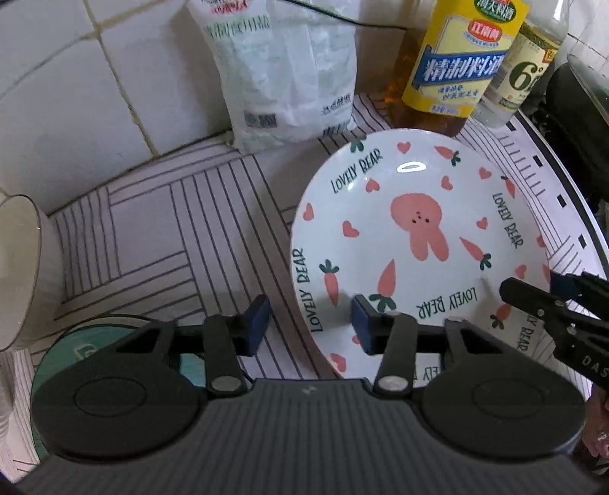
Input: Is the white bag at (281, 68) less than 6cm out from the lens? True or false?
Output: false
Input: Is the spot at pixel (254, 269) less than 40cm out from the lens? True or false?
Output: true
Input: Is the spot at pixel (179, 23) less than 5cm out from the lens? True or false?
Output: false
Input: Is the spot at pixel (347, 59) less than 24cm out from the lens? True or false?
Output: true
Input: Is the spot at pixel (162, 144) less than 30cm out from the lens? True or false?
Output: true
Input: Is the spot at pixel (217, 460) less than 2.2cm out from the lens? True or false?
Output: false
